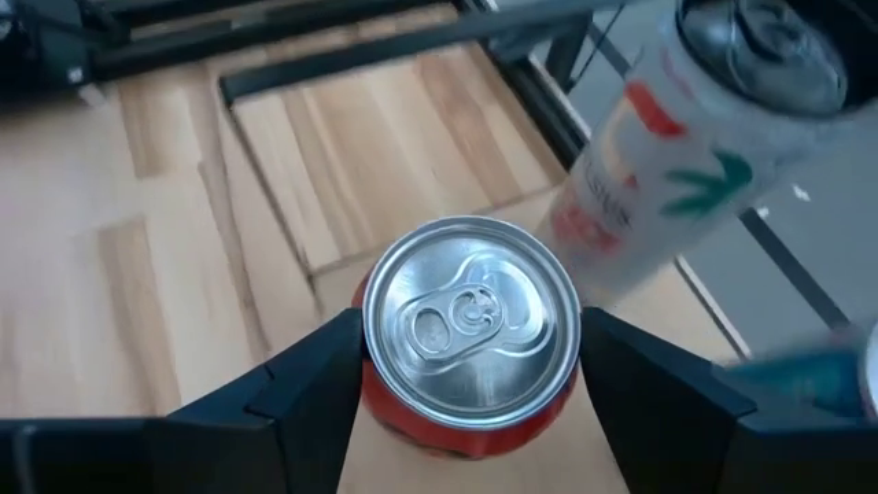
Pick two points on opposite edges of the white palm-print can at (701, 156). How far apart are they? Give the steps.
Real size: about 5.2 cm
Opposite edges: (631, 70), (743, 208)
Apparent size = sqrt((743 - 631)^2 + (208 - 70)^2) = 178 px
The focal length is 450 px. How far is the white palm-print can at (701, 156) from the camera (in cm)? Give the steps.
Distance = focal length * real size / apparent size = 450 * 5.2 / 178 = 13.1 cm
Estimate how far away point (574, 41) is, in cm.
37.3
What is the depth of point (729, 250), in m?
1.246
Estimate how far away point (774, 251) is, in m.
1.292
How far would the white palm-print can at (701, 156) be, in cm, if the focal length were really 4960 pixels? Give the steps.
Distance = focal length * real size / apparent size = 4960 * 5.2 / 178 = 144.9 cm
